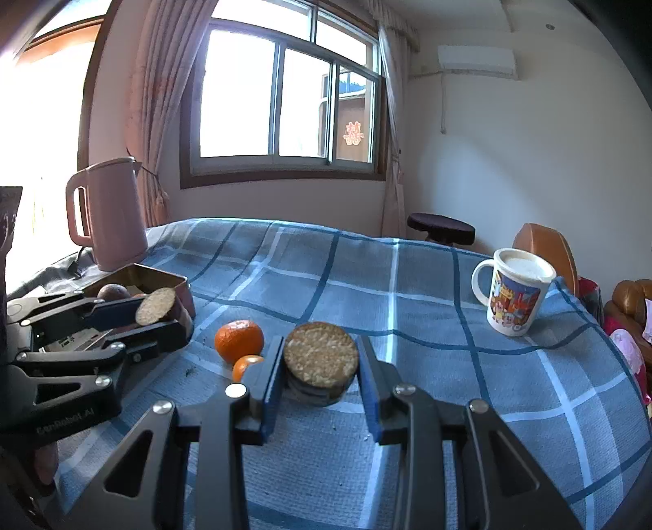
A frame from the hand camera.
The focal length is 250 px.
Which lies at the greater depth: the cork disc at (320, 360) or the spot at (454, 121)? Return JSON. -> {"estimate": "spot at (454, 121)"}
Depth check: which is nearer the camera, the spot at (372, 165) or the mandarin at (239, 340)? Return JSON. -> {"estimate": "mandarin at (239, 340)"}
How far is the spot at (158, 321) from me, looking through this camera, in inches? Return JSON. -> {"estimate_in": 4.9}
